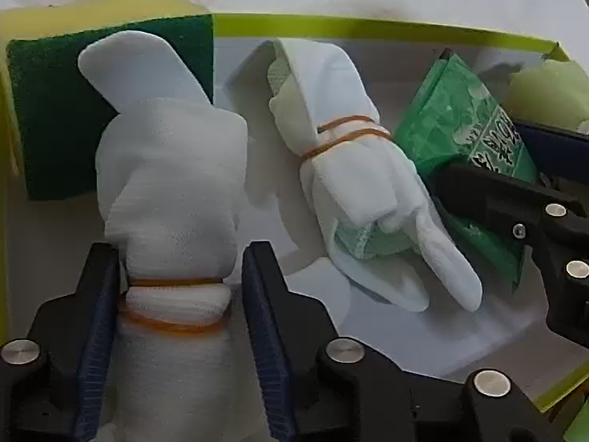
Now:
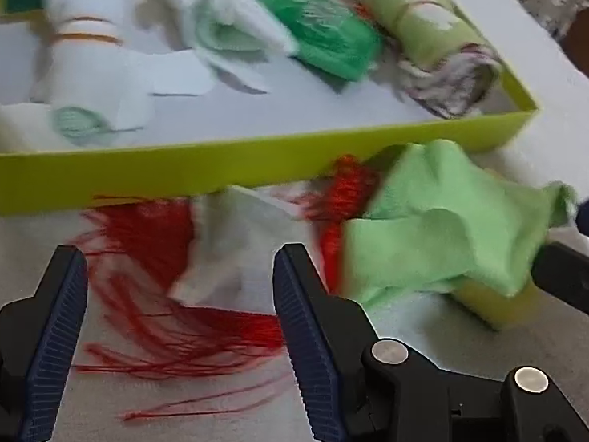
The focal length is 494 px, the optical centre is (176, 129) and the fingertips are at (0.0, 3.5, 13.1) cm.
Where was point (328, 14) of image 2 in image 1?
[500, 154]
